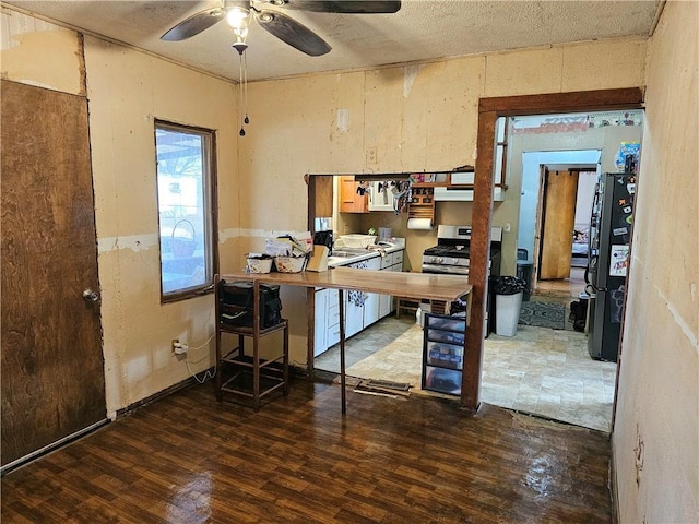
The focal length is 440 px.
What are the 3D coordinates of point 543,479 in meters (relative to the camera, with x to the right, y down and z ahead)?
(1.04, 1.17, 2.39)

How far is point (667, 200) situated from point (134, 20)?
2708 millimetres

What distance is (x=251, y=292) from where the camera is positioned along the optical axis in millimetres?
3133

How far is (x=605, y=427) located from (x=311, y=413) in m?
1.97

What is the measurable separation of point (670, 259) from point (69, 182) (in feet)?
9.57

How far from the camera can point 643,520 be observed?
4.55 ft

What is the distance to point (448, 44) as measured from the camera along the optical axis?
109 inches

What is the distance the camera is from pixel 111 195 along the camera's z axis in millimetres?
2848

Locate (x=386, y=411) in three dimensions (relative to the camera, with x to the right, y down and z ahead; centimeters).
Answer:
(26, 106, 315)

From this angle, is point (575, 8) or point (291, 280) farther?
point (291, 280)

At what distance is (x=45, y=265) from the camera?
8.17ft

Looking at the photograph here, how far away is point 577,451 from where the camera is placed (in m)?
2.67

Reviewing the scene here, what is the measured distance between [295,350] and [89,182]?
2027mm

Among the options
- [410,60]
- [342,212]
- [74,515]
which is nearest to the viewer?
[74,515]

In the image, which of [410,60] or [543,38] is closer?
[543,38]

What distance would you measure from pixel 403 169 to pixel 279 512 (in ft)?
7.62

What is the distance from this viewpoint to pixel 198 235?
3.59 meters

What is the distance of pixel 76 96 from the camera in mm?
2600

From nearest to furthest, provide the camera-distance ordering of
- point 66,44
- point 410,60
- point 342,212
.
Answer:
1. point 66,44
2. point 410,60
3. point 342,212

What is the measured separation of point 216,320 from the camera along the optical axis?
324cm

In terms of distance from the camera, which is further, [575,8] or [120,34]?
[120,34]

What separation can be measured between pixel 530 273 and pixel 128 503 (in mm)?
5709

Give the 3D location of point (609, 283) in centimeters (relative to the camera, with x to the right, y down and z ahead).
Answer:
(243, 20, 415)
